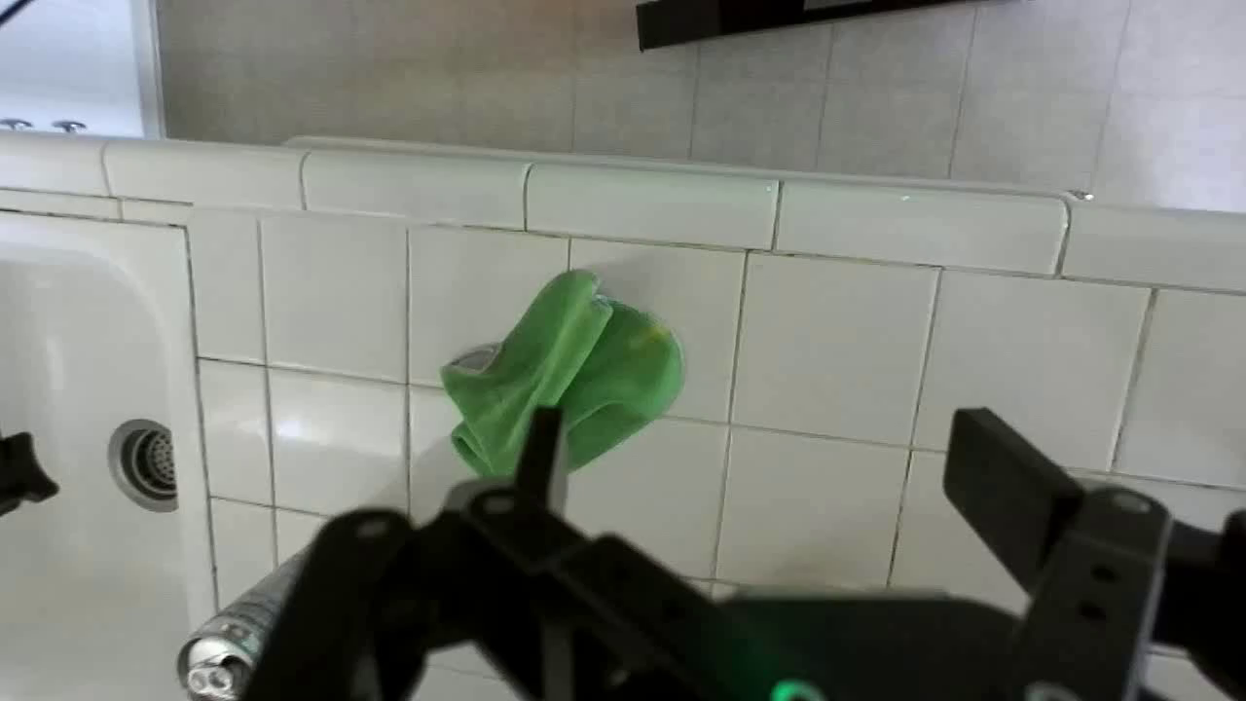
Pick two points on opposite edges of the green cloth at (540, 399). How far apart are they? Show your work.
Real span ~ 15.7 cm
Edges: (465, 460), (646, 315)
Apparent span = sqrt((646 - 465)**2 + (460 - 315)**2) = 232 px
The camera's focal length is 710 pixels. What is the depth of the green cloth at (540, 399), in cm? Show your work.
Distance = focal length * real span / apparent span = 710 * 15.7 / 232 = 48.0 cm
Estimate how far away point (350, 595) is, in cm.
9.3
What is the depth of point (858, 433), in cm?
44.6
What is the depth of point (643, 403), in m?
0.457
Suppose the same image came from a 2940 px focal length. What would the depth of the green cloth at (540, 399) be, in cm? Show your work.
Distance = focal length * real span / apparent span = 2940 * 15.7 / 232 = 199.0 cm
